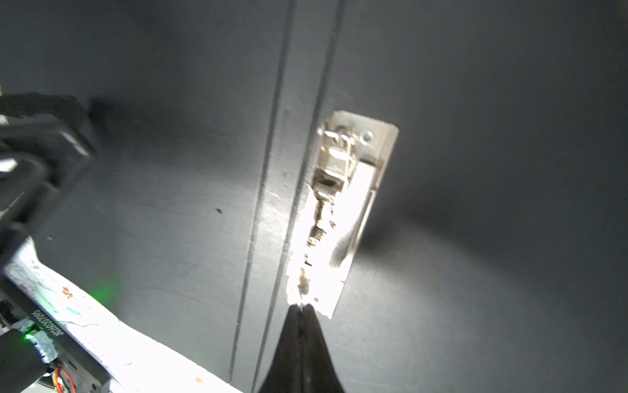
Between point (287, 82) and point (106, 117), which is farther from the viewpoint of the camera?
point (106, 117)

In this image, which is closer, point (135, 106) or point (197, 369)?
point (135, 106)

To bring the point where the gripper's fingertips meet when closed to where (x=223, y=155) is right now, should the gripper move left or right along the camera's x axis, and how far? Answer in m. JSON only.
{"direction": "left", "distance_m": 0.044}

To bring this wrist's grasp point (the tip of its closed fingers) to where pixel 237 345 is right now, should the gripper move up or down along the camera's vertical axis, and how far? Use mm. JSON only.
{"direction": "down", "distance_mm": 53}

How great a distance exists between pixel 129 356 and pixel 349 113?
0.29 meters

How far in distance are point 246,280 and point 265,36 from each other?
0.13 m

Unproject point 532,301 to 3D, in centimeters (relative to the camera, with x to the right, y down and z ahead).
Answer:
(9.5, 4.2, 9.1)

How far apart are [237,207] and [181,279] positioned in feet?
0.26

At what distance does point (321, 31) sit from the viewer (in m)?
0.09

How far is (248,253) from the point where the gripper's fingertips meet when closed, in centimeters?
5.4

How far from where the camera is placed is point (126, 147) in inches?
5.66

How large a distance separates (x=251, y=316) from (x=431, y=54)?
0.534 ft

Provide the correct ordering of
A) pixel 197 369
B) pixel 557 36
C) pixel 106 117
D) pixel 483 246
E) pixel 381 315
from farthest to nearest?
pixel 197 369 > pixel 106 117 > pixel 381 315 > pixel 483 246 > pixel 557 36

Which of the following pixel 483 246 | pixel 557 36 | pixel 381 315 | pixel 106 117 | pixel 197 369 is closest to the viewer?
pixel 557 36

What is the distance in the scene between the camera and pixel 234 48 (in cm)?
10.4

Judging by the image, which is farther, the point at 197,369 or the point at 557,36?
the point at 197,369

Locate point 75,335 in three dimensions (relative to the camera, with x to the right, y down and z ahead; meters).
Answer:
(-0.256, 0.150, 0.246)

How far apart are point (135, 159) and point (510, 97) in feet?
0.64

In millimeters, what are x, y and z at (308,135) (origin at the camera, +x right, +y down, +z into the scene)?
(2, -25, 103)

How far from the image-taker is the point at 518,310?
94 mm

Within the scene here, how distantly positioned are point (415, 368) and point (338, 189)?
10.0 cm

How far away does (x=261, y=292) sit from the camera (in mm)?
138

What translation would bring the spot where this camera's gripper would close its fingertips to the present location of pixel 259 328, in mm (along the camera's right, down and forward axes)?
(-29, 35, 53)

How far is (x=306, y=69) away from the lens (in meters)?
0.10

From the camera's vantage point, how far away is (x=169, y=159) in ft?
0.44

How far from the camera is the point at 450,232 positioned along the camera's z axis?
95 millimetres

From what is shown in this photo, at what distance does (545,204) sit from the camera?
8.2 cm
